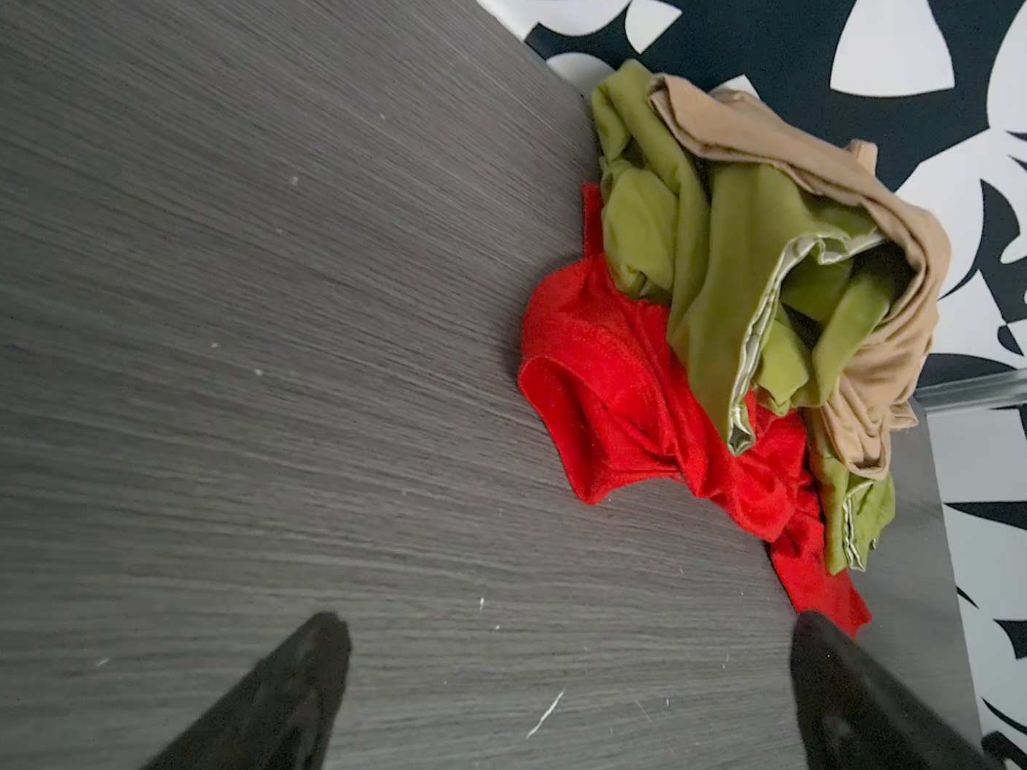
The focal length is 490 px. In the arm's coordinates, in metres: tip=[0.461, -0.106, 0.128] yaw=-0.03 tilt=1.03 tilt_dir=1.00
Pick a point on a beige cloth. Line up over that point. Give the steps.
Beige cloth: at (727, 127)
Going straight down, the gripper lands at: (348, 611)
Gap right in the picture ≈ 0.130 m
Gap up in the picture ≈ 0.214 m
Picture right, in the arm's axes = (cos(yaw), sin(yaw)) = (cos(-0.03), sin(-0.03)) = (1.000, -0.030)
Picture up, in the arm's axes = (-sin(yaw), cos(yaw)) = (0.030, 1.000)
Move = gap right * picture right + gap up * picture up = 0.130 * (1.000, -0.030) + 0.214 * (0.030, 1.000) = (0.136, 0.210) m
Goal = tip + move = (0.461, -0.106) + (0.136, 0.210) = (0.597, 0.104) m
Length of the move = sqrt(0.136^2 + 0.210^2) = 0.250 m
Already lined up (within 0.02 m)? 0.250 >= 0.02, so no
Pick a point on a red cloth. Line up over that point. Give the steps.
Red cloth: at (605, 386)
Going straight down, the gripper lands at: (348, 611)
Gap right in the picture ≈ 0.094 m
Gap up in the picture ≈ 0.088 m
Picture right, in the arm's axes = (cos(yaw), sin(yaw)) = (cos(-0.03), sin(-0.03)) = (1.000, -0.030)
Picture up, in the arm's axes = (-sin(yaw), cos(yaw)) = (0.030, 1.000)
Move = gap right * picture right + gap up * picture up = 0.094 * (1.000, -0.030) + 0.088 * (0.030, 1.000) = (0.097, 0.085) m
Goal = tip + move = (0.461, -0.106) + (0.097, 0.085) = (0.558, -0.021) m
Length of the move = sqrt(0.097^2 + 0.085^2) = 0.129 m
Already lined up (within 0.02 m)? 0.129 >= 0.02, so no
